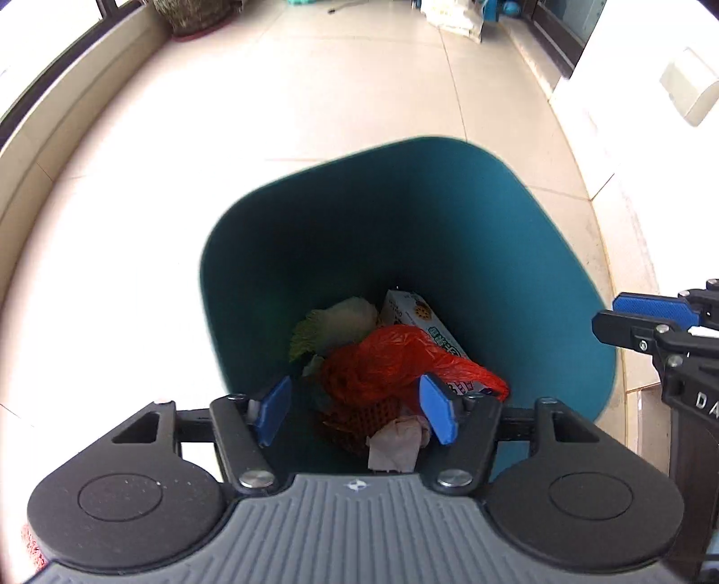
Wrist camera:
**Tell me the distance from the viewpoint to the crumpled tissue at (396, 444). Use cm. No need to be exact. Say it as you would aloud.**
Twenty-nine centimetres

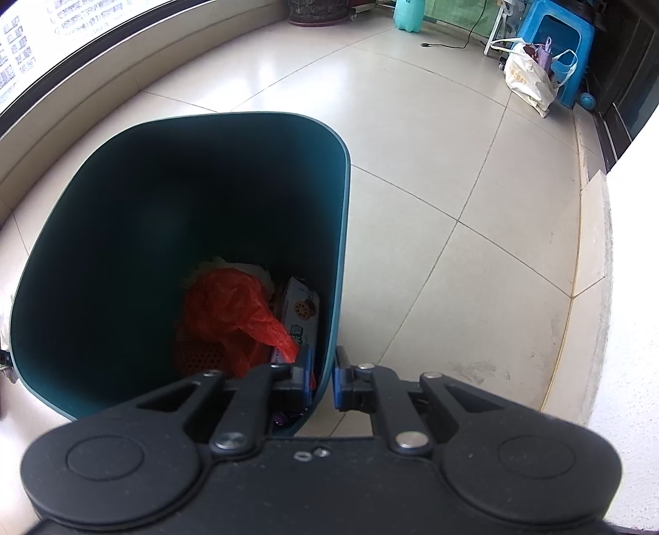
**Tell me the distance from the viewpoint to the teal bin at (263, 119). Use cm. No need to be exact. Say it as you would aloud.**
Eighteen centimetres

